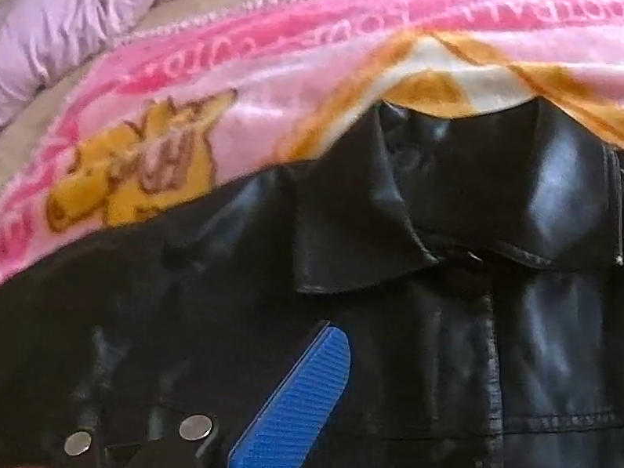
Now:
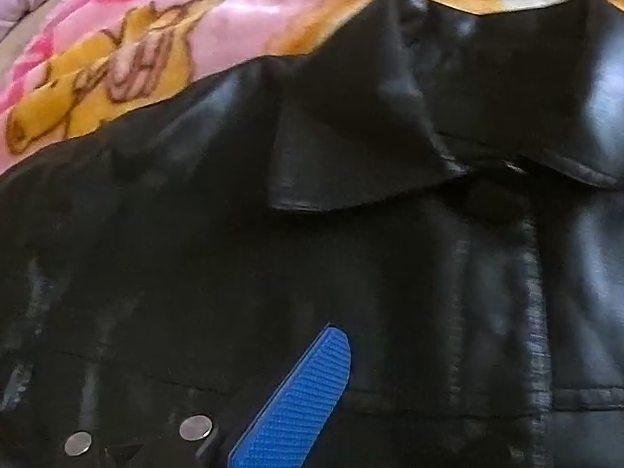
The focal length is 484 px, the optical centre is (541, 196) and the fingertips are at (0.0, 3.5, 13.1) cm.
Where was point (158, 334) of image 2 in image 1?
[208, 386]
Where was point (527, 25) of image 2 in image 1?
[490, 127]
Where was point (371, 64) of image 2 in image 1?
[365, 176]
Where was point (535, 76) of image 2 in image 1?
[495, 173]
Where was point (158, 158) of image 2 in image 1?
[200, 250]
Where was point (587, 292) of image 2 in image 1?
[531, 347]
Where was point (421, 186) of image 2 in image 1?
[406, 272]
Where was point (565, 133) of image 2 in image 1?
[514, 226]
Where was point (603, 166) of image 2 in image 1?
[542, 251]
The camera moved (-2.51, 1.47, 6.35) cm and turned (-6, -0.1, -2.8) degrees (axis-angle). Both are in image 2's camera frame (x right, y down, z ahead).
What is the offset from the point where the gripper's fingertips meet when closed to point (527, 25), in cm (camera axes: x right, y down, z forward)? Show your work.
Match in image 1: (490, 127)
Lens distortion: too large to triangulate
Depth ≈ 27.1 cm
Right of the camera ≈ -0.8 cm
Down from the camera ≈ -10.0 cm
Offset = (right, down, depth) - fingertips = (-0.8, -10.0, 27.1) - (0.0, 3.5, 13.1) = (-0.8, -13.5, 14.0) cm
Would closing now pinch that exact spot? no
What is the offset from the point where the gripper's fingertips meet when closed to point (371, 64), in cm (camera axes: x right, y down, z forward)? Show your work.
Match in image 1: (365, 176)
Lens distortion: too large to triangulate
Depth ≈ 21.3 cm
Right of the camera ≈ -8.0 cm
Down from the camera ≈ -6.2 cm
Offset = (right, down, depth) - fingertips = (-8.0, -6.2, 21.3) - (0.0, 3.5, 13.1) = (-8.0, -9.7, 8.2) cm
Would closing now pinch that exact spot? no
